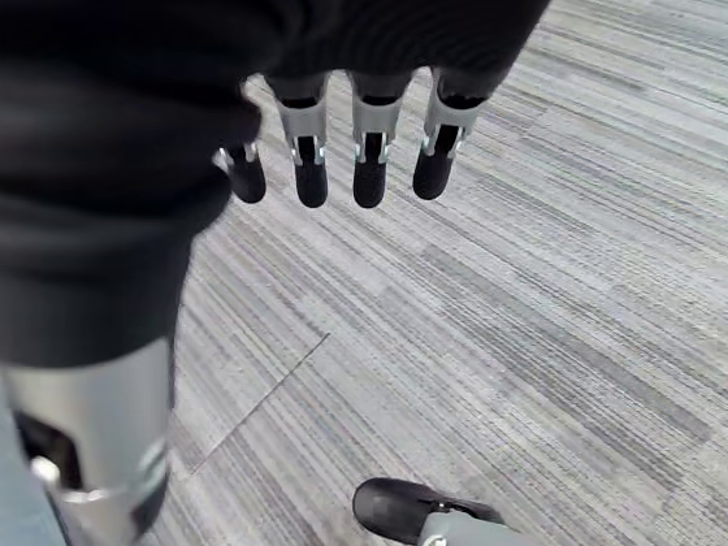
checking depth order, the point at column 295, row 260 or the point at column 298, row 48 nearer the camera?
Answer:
the point at column 298, row 48
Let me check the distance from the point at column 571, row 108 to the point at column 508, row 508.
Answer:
653 millimetres
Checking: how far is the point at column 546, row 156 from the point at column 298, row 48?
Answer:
710 millimetres
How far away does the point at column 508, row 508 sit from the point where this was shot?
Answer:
476 millimetres
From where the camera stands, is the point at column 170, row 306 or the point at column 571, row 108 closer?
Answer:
the point at column 170, row 306
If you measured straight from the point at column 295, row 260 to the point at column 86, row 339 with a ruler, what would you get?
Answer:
644 millimetres
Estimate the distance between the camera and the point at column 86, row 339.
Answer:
68 millimetres
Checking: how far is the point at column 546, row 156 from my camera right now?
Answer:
691 millimetres
